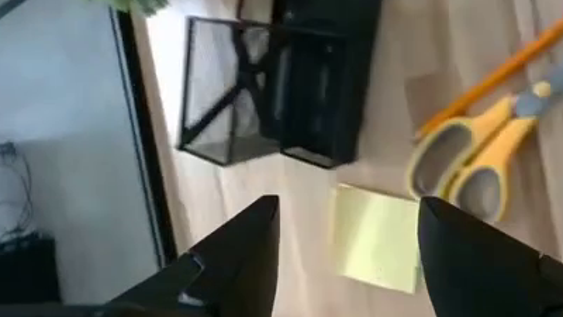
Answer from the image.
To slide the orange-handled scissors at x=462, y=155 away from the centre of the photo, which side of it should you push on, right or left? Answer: left
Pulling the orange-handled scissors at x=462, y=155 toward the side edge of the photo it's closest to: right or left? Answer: right
